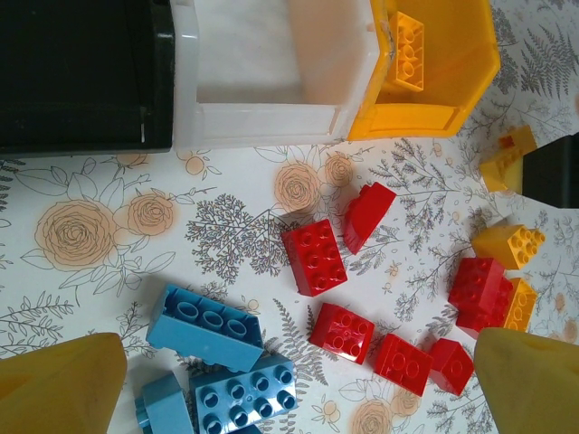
the spot at pixel (110, 147) z distance from camera: 0.185 m
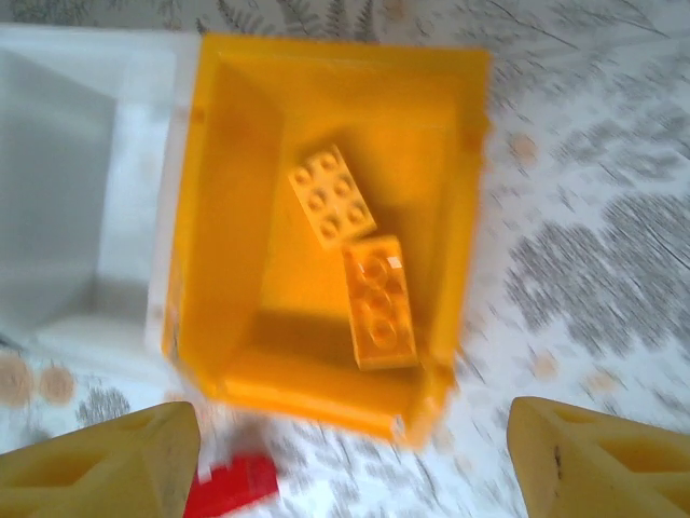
the spot at pixel (642, 416) z distance from camera: 0.217 m
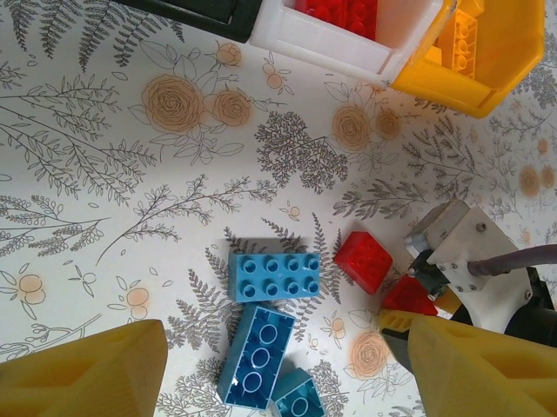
the spot at pixel (448, 266) z distance from camera: 0.189 m
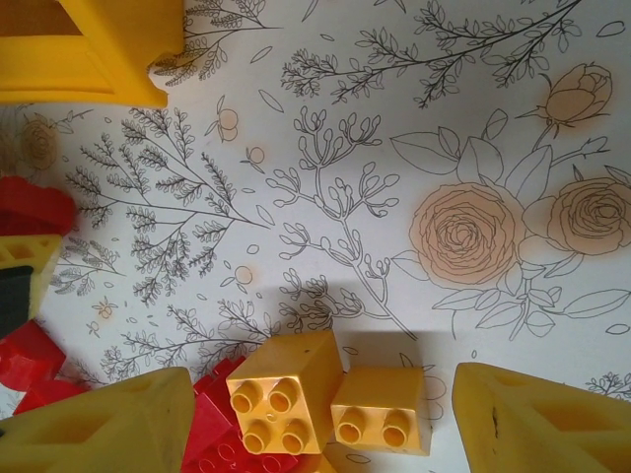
the spot at pixel (30, 277) z distance from camera: 0.166 m
